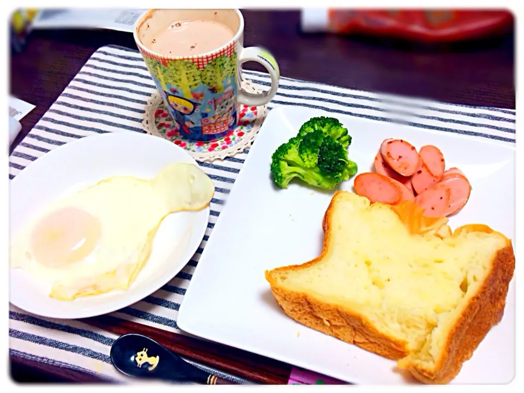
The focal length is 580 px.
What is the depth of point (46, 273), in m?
0.347
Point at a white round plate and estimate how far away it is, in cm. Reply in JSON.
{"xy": [83, 174], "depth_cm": 39.6}
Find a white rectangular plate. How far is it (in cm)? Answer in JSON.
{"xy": [299, 239], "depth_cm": 37.4}
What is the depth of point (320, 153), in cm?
38.8
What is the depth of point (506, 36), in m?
0.303
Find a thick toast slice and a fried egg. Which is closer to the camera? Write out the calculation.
Thick toast slice: at (400, 287), depth ≈ 33.0 cm
Fried egg: at (105, 231), depth ≈ 36.6 cm
Compare the depths: 33.0 < 36.6
Closer: thick toast slice
